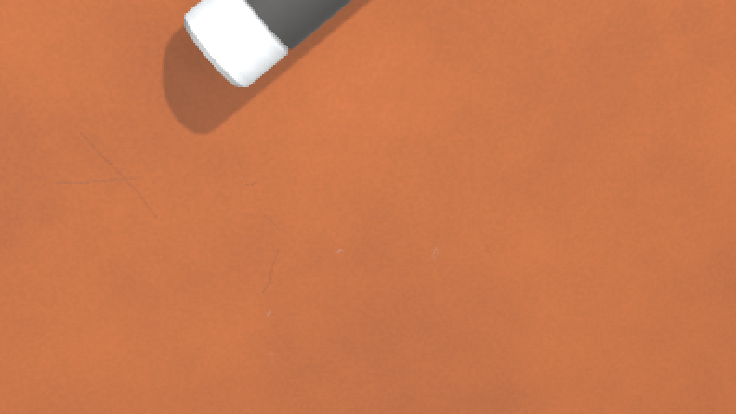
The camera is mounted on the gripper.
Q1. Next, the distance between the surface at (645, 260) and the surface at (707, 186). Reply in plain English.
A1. Somewhere around 2.0 cm.

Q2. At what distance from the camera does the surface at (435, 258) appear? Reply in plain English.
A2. The surface at (435, 258) sits about 23.5 cm away.

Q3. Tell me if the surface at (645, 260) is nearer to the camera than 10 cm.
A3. Nope

